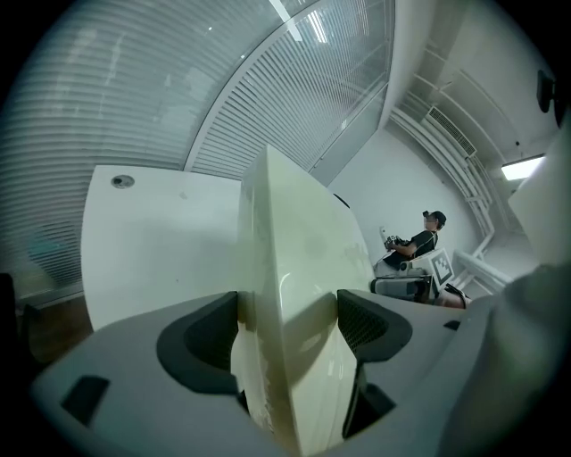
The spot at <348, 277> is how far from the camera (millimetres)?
113 millimetres
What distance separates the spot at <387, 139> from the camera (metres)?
1.689 metres
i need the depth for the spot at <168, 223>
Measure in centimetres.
24.2 centimetres
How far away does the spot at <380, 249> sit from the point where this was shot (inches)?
80.3 inches
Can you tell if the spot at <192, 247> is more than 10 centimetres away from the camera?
yes
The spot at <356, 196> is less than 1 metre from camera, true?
no
